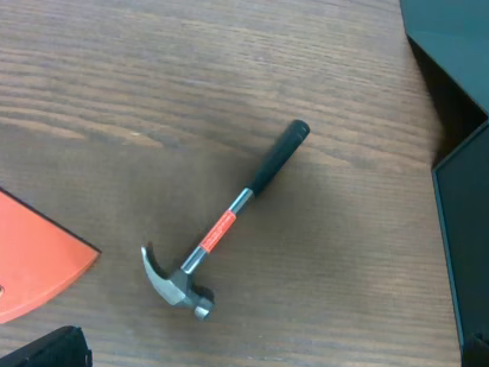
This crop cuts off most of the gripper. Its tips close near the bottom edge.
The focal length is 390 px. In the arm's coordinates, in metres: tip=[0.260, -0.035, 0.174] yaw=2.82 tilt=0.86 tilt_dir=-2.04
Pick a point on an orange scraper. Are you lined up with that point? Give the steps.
Orange scraper: pixel (11, 259)
Going straight down, the gripper lands at: (230, 364)
Error right in the image ≈ -0.151 m
Error up in the image ≈ 0.064 m
Image right, in the arm's axes = (cos(yaw), sin(yaw)) = (cos(2.82), sin(2.82)) = (-0.949, 0.316)
Image up, in the arm's axes = (-sin(yaw), cos(yaw)) = (-0.316, -0.949)
Move = error right × image right + error up × image up = -0.151 × (-0.949, 0.316) + 0.064 × (-0.316, -0.949) = (0.123, -0.108) m
Target = tip + move = (0.260, -0.035) + (0.123, -0.108) = (0.383, -0.143) m
Length of the move = √(0.123² + (-0.108)²) = 0.164 m
Lined up (within 0.02 m)? 0.164 ≥ 0.02, so no
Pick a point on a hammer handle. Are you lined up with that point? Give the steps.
Hammer handle: pixel (296, 132)
Going straight down, the gripper lands at: (230, 364)
Error right in the image ≈ 0.047 m
Error up in the image ≈ 0.186 m
Image right, in the arm's axes = (cos(yaw), sin(yaw)) = (cos(2.82), sin(2.82)) = (-0.949, 0.316)
Image up, in the arm's axes = (-sin(yaw), cos(yaw)) = (-0.316, -0.949)
Move = error right × image right + error up × image up = 0.047 × (-0.949, 0.316) + 0.186 × (-0.316, -0.949) = (-0.103, -0.162) m
Target = tip + move = (0.260, -0.035) + (-0.103, -0.162) = (0.157, -0.197) m
Length of the move = √((-0.103)² + (-0.162)²) = 0.192 m
Lined up (within 0.02 m)? 0.192 ≥ 0.02, so no
